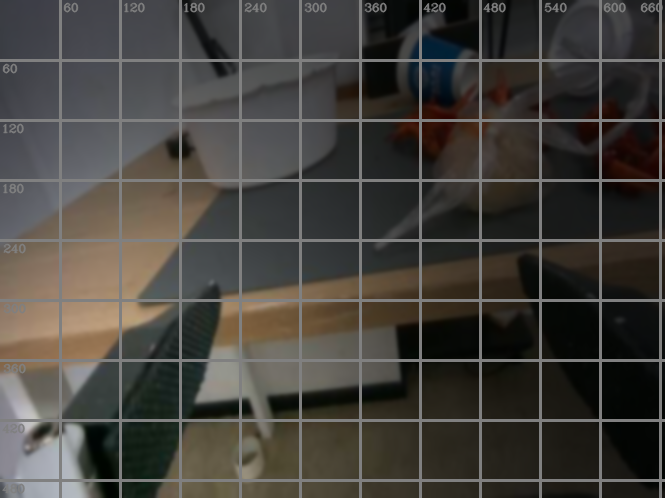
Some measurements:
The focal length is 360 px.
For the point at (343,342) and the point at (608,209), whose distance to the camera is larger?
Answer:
the point at (343,342)
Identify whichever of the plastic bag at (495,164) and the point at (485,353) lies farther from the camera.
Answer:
the point at (485,353)
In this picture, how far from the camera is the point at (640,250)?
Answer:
roughly 8.6 inches
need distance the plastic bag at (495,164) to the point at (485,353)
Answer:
roughly 40.9 inches
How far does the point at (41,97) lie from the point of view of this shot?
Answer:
roughly 35.8 inches
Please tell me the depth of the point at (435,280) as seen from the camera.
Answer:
roughly 9.5 inches
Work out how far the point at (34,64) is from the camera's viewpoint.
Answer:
roughly 34.8 inches
